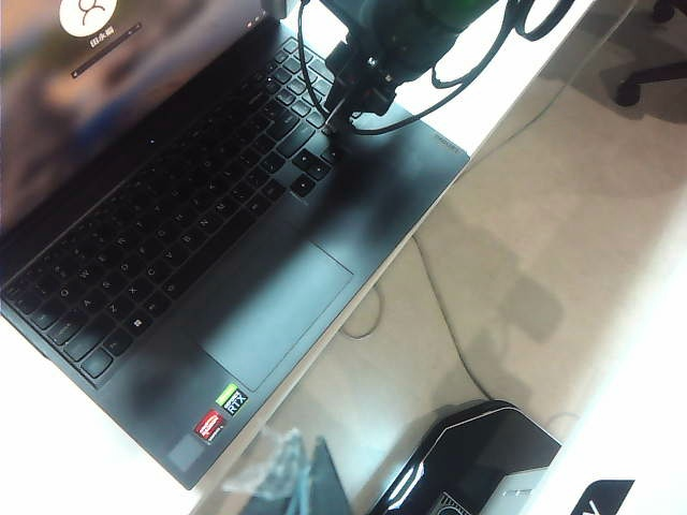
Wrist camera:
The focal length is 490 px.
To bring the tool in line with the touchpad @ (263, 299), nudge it left.
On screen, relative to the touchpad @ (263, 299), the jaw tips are lower.
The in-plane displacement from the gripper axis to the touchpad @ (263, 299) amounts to 0.06 meters left and 0.14 meters down.
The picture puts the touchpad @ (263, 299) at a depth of 0.39 meters.
